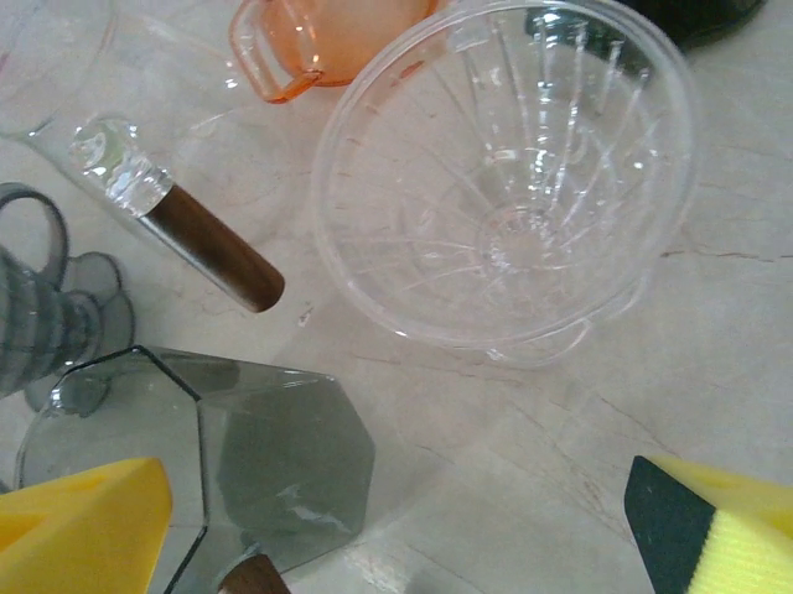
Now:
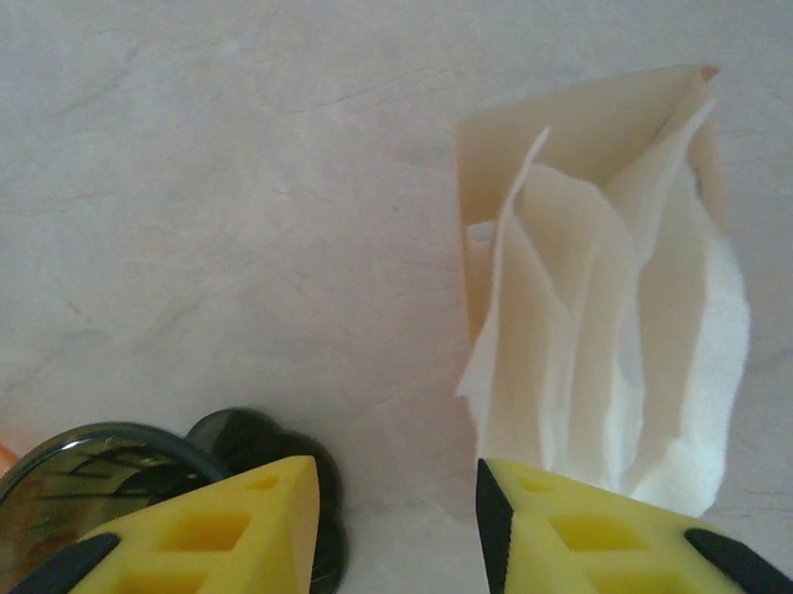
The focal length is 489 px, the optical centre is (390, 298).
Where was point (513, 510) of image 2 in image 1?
on the gripper
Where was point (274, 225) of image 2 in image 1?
out of view
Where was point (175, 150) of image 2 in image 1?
out of view
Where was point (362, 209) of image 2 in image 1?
out of view
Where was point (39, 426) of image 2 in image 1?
out of view
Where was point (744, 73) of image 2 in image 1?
out of view
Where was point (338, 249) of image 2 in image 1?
out of view
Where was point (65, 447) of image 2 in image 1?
out of view
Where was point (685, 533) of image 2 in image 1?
on the gripper
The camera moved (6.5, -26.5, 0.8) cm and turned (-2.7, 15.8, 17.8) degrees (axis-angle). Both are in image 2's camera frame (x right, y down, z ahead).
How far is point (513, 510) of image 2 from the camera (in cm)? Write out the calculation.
In image 1: it moves with the camera, so can't triangulate
Depth by eye ≈ 6.9 cm
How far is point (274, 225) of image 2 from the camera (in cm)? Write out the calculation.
In image 1: out of view, so can't triangulate
Depth by eye ≈ 22.8 cm
